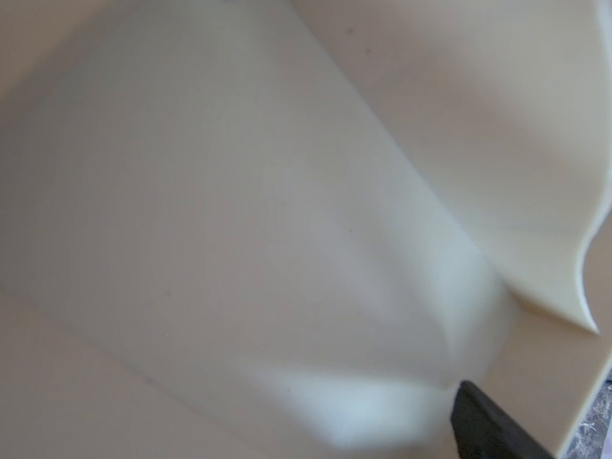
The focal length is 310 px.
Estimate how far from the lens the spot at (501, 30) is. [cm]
5 centimetres.

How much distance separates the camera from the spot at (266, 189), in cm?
About 8 centimetres.

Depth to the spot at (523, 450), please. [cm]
The depth is 7 centimetres.

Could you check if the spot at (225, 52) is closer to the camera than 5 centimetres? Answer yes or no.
No

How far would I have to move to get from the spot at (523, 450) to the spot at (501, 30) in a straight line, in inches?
About 3 inches apart.

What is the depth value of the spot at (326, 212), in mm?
Close to 83 millimetres.

